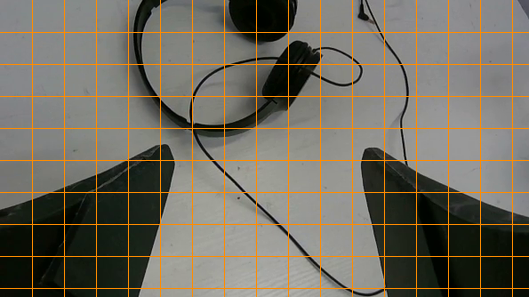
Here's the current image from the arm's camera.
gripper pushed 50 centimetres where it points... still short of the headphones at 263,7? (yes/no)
no
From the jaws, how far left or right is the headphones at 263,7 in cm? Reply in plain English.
About 1.1 centimetres to the left.
